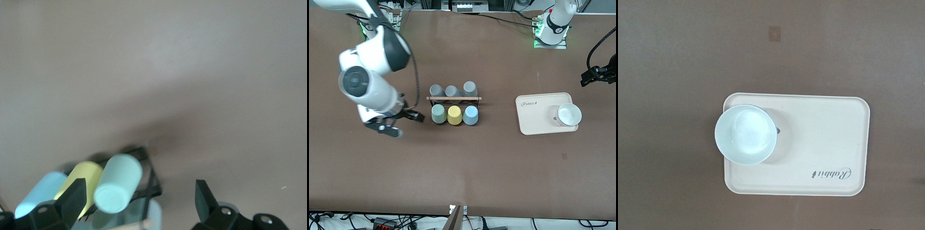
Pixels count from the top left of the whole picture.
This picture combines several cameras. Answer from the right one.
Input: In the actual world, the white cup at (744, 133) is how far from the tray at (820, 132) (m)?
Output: Somewhere around 0.16 m.
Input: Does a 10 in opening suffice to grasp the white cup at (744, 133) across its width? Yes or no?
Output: Yes
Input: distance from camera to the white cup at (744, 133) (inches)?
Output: It's 22 in away.
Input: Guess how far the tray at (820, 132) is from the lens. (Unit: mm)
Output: I'd estimate 578 mm.
